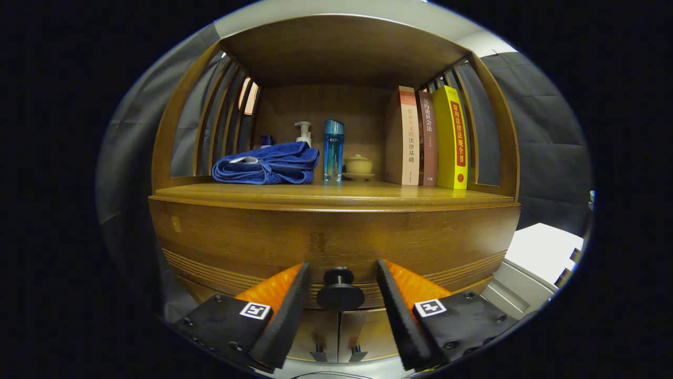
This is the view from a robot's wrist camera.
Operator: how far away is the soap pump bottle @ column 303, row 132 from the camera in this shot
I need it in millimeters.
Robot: approximately 451 mm
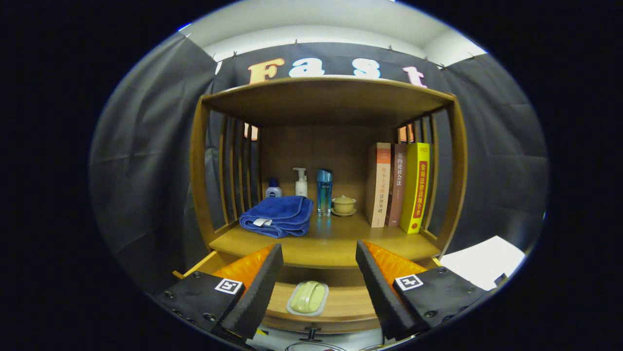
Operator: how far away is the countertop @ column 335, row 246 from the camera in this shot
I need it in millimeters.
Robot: approximately 338 mm
